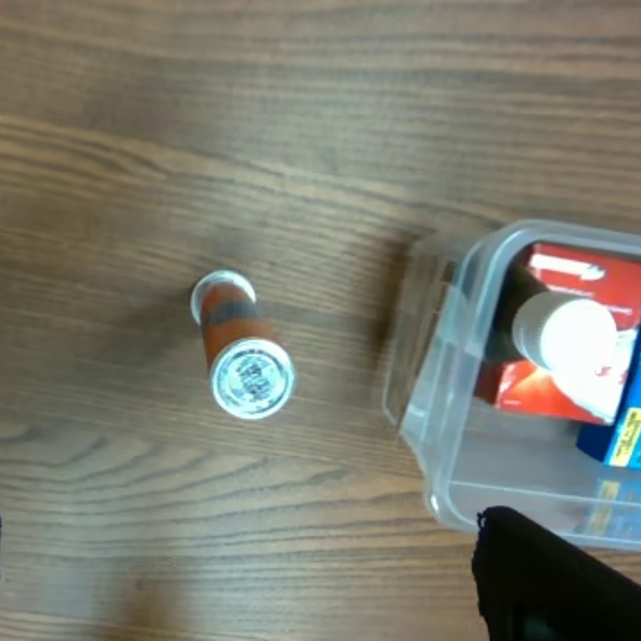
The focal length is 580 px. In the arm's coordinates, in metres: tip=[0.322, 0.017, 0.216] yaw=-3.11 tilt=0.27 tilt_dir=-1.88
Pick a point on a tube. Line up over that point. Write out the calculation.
Tube: pixel (241, 344)
Spot straight below the gripper: (206, 373)
Error right in the image: about 0.011 m
Error up in the image: about 0.010 m
Image right, in the arm's axes = (cos(yaw), sin(yaw)) = (cos(-3.11), sin(-3.11)) = (-1.000, -0.032)
Image up, in the arm's axes = (-sin(yaw), cos(yaw)) = (0.032, -1.000)
Move = error right * image right + error up * image up = 0.011 * (-1.000, -0.032) + 0.010 * (0.032, -1.000) = (-0.011, -0.010) m
Goal = tip + move = (0.322, 0.017) + (-0.011, -0.010) = (0.311, 0.007) m
Length of the move = sqrt((-0.011)^2 + (-0.010)^2) = 0.015 m
Already lined up (within 0.02 m)? 0.015 < 0.02, so yes
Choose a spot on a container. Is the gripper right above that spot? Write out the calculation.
Container: pixel (430, 385)
Spot straight below the gripper: (206, 373)
Error right in the image: about 0.105 m
Error up in the image: about -0.027 m
Image right, in the arm's axes = (cos(yaw), sin(yaw)) = (cos(-3.11), sin(-3.11)) = (-1.000, -0.032)
Image up, in the arm's axes = (-sin(yaw), cos(yaw)) = (0.032, -1.000)
Move = error right * image right + error up * image up = 0.105 * (-1.000, -0.032) + (-0.027) * (0.032, -1.000) = (-0.106, 0.024) m
Goal = tip + move = (0.322, 0.017) + (-0.106, 0.024) = (0.216, 0.041) m
Length of the move = sqrt((-0.106)^2 + 0.024^2) = 0.109 m
Lined up (within 0.02 m)? 0.109 >= 0.02, so no
